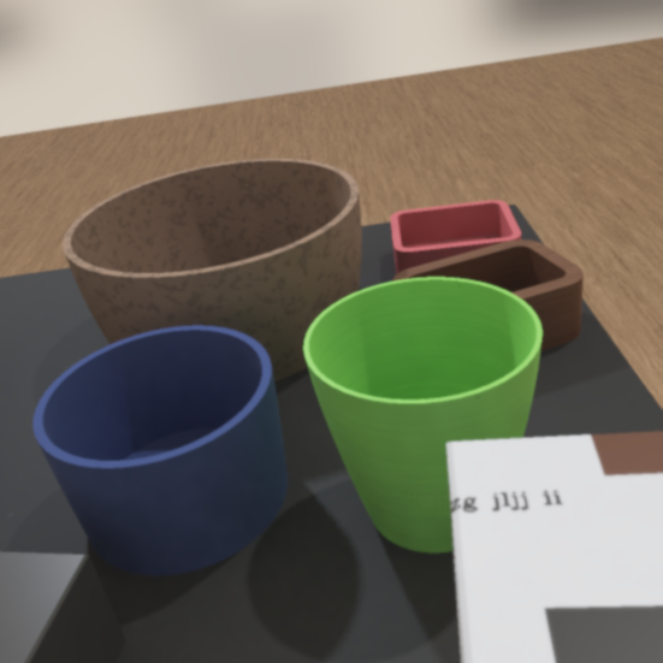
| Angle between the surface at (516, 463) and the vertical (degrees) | 90 |
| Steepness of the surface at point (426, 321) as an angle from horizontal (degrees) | 83 |
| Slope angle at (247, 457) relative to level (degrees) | 87 |
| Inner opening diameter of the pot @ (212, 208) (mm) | 140 |
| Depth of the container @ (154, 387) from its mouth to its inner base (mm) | 48 |
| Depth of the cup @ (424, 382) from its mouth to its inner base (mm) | 66 |
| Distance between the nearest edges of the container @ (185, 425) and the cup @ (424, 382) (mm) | 19 |
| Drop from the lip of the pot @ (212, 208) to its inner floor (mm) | 64 |
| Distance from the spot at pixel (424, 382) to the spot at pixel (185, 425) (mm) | 108 |
